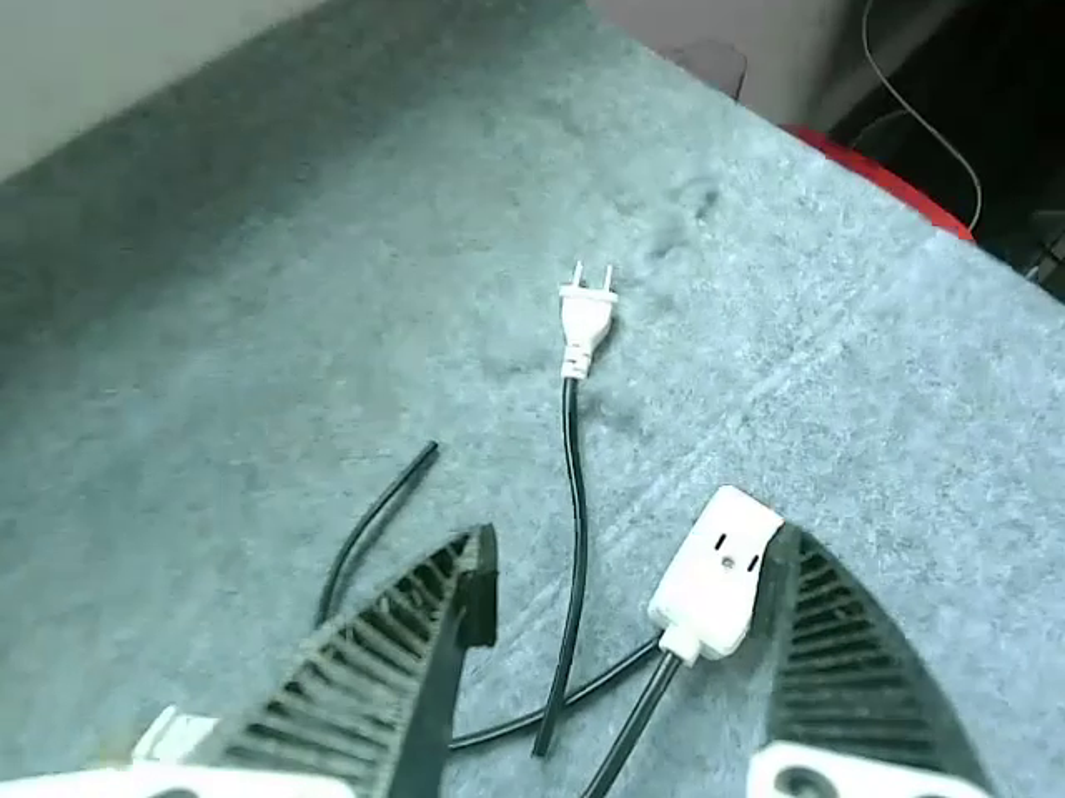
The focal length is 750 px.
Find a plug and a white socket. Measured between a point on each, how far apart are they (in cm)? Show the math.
Plug: at (586, 311), depth: about 30.4 cm
White socket: at (716, 576), depth: about 24.5 cm
Difference across the image: about 10.1 cm
Depth difference = 30.4 - 24.5 = 5.9 cm
Distance = sqrt(difference across the image^2 + depth difference^2) = sqrt(10.1^2 + 5.9^2) = 11.7 cm
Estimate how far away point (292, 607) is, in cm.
24.6
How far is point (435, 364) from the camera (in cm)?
28.9
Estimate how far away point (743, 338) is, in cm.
30.9
